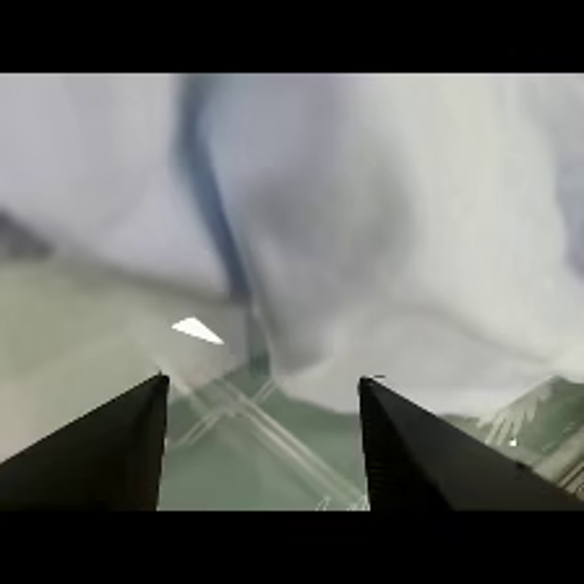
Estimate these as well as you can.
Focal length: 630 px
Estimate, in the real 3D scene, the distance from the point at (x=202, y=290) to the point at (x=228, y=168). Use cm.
4.6
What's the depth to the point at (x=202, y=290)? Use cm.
23.0
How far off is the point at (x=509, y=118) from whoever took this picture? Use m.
0.308
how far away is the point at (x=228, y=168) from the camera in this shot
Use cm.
21.7
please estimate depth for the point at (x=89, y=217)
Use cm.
19.1
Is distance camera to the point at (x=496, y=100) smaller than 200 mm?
No.
